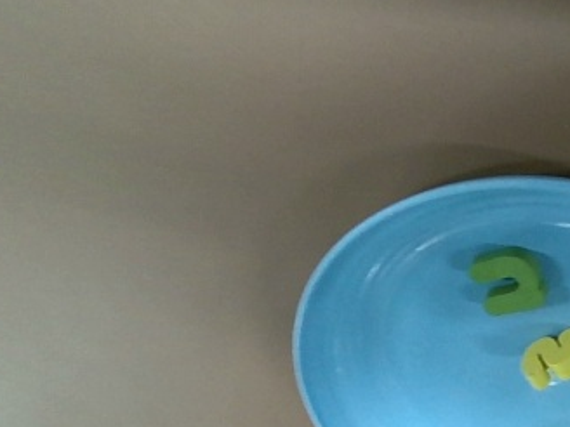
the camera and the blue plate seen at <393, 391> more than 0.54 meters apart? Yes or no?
No
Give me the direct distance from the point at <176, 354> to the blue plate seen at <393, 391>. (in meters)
About 0.115 meters, straight-line.
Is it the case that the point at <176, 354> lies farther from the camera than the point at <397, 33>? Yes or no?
Yes
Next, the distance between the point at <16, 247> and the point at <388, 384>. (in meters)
Around 0.192 meters.
